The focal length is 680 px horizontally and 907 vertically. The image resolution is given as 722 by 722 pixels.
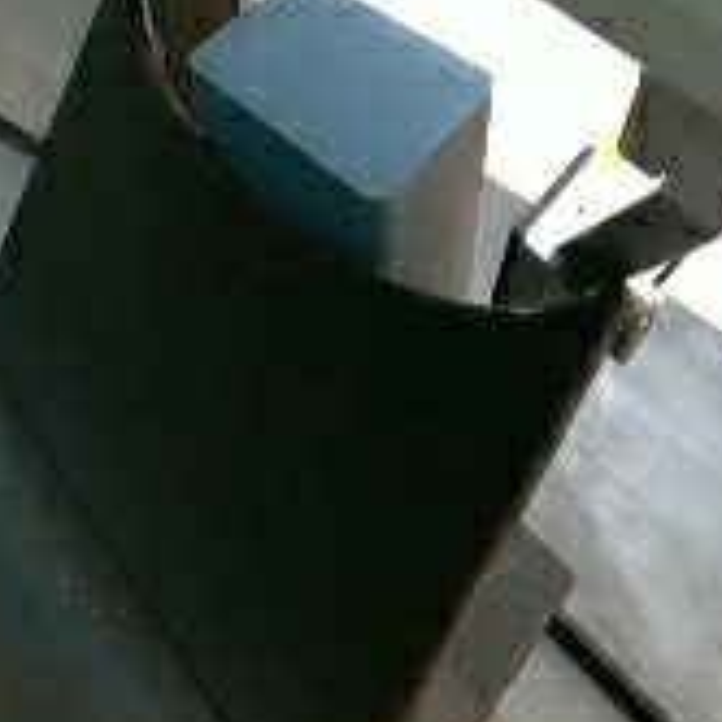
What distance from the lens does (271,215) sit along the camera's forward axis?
0.116m

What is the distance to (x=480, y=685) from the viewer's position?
0.553 ft

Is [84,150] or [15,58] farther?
[15,58]

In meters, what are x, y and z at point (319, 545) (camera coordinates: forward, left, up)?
(0.106, 0.007, -0.022)

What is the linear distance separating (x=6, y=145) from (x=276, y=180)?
291mm

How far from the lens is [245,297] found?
117mm

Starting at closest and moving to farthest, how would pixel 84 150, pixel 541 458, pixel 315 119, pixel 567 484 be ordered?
pixel 541 458 → pixel 315 119 → pixel 84 150 → pixel 567 484

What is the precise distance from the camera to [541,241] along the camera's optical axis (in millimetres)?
103

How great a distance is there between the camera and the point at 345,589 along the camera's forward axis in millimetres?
103

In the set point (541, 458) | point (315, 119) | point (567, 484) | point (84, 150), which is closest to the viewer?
point (541, 458)

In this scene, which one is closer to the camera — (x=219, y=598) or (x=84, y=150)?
(x=219, y=598)

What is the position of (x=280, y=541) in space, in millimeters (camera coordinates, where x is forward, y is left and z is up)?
(109, 13, -22)

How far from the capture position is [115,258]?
0.133 metres

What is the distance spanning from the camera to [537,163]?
57.7 cm

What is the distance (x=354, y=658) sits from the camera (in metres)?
0.101

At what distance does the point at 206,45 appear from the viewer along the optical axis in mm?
129

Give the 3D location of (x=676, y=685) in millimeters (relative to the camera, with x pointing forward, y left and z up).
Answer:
(291, -128, -100)

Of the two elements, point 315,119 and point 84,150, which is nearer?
point 315,119

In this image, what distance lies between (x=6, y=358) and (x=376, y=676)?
0.325 feet

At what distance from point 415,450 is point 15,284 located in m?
0.099

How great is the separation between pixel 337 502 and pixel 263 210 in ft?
0.131

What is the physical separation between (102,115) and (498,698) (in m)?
0.137

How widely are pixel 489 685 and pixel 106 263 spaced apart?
116 millimetres
